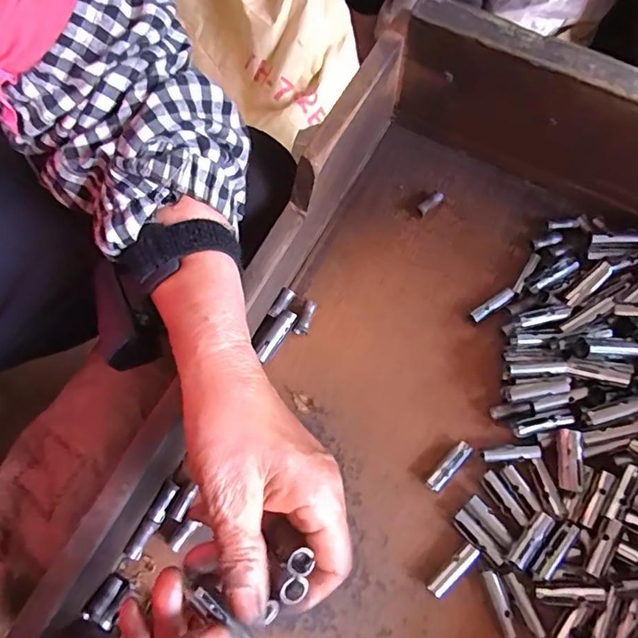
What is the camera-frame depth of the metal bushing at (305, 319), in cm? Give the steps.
Opposite edges: (314, 301), (297, 335)
True span parallel to the image plane ≈ 2.7 cm
Span in the image = sqrt((314 - 297)^2 + (335 - 301)^2) = 38 px
Focal length ≈ 510 px
Depth = focal length * true span / span in the image = 510 * 2.7 / 38 = 36.2 cm
